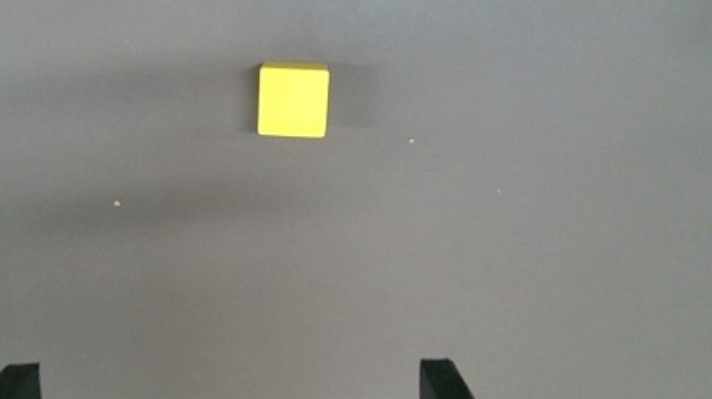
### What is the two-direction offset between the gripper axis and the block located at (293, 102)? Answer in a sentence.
To line the gripper up with the block located at (293, 102) in its own frame, it should move 1 in to the right and 2 in up.

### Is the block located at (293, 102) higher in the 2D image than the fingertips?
Yes.

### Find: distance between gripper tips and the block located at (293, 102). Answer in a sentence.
Right now, the block located at (293, 102) is 12 in from the gripper tips.

